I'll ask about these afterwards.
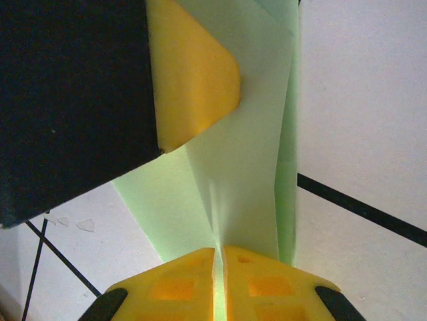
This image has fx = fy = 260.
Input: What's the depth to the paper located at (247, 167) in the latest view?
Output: 0.094 m
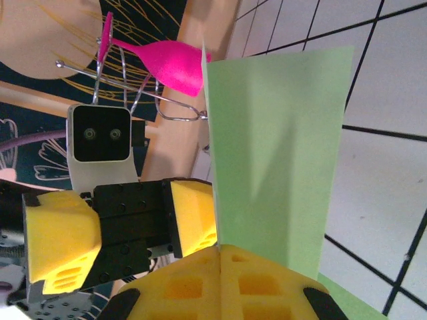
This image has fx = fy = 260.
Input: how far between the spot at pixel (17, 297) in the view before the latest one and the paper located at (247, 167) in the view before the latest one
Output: 0.194 m
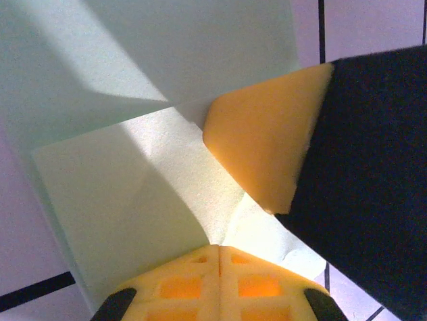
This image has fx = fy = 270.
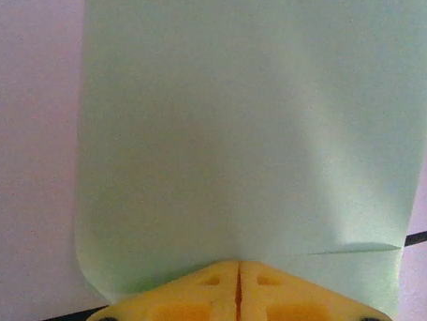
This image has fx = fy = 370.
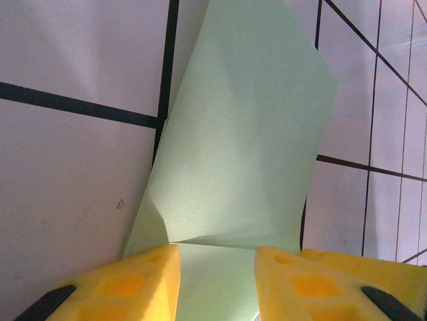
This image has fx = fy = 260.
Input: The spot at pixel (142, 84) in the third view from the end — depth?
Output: 0.075 m
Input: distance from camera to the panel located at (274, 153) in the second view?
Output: 0.096 m
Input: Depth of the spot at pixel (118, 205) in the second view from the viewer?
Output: 0.192 m
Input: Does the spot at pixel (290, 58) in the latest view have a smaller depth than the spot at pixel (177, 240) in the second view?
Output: yes
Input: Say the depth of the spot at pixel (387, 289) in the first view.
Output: 0.075 m
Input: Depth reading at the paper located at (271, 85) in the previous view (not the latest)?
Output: 0.089 m
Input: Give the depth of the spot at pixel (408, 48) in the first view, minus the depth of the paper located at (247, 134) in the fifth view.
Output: -0.052 m
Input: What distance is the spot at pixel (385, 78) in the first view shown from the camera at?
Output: 0.072 m
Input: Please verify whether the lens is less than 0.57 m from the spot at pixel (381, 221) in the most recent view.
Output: yes
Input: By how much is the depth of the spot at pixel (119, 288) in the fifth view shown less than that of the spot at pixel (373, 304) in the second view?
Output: 0.117 m
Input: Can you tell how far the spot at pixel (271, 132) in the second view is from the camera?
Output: 0.094 m
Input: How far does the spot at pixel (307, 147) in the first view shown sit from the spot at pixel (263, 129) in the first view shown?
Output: 0.016 m
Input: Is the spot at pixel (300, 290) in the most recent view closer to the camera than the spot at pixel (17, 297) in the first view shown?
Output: yes
